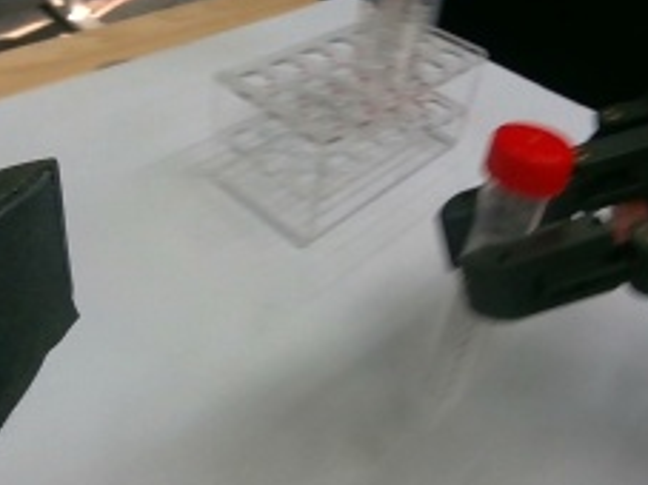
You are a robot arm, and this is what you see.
* **lens-to-red cap located at x=532, y=155 distance:** 5.9 in.
* **object width the red cap located at x=532, y=155:** 0.8 in.
